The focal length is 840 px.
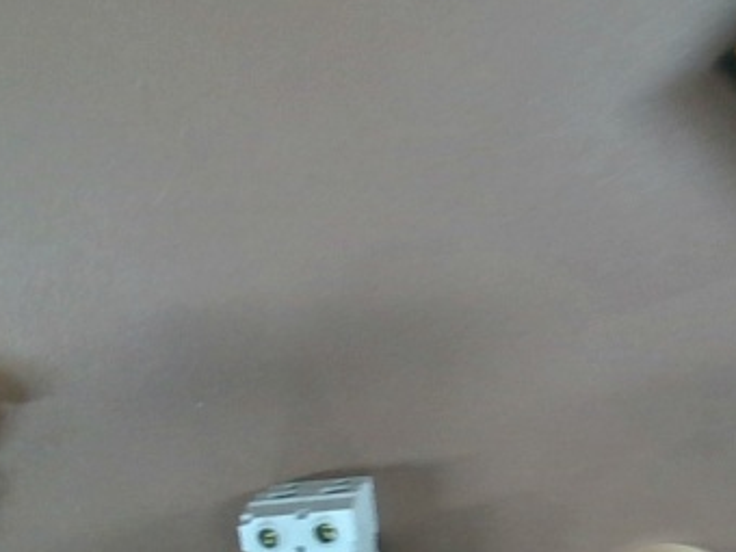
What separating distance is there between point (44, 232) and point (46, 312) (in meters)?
0.03

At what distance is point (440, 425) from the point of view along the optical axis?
29.1 cm

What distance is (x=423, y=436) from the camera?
0.29m

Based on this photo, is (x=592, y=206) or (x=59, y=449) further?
(x=59, y=449)

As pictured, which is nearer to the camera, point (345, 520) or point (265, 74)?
point (345, 520)

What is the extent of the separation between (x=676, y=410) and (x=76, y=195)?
22.0 centimetres

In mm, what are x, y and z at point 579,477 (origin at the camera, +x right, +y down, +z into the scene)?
(74, 71, 285)

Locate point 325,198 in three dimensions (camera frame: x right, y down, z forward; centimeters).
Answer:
(-1.4, -2.6, 29.1)

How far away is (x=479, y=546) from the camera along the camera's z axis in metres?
0.29

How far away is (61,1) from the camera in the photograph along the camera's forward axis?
0.983 feet

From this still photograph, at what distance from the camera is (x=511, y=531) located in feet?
0.95

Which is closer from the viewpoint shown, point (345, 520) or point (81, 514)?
point (345, 520)

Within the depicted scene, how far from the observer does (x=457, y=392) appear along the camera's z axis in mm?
289

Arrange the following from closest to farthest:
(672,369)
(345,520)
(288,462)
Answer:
(345,520) < (672,369) < (288,462)

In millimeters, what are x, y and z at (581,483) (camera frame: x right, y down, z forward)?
(75, 73, 285)

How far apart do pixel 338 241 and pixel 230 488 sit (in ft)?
0.32

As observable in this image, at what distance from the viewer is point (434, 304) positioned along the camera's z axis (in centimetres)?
28.8

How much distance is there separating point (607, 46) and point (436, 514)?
6.70 inches

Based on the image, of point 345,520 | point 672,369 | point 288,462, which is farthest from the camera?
point 288,462

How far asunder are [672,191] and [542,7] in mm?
74

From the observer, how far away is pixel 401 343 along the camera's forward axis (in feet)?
0.95

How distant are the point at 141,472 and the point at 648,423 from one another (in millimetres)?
182

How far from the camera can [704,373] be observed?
0.28 meters
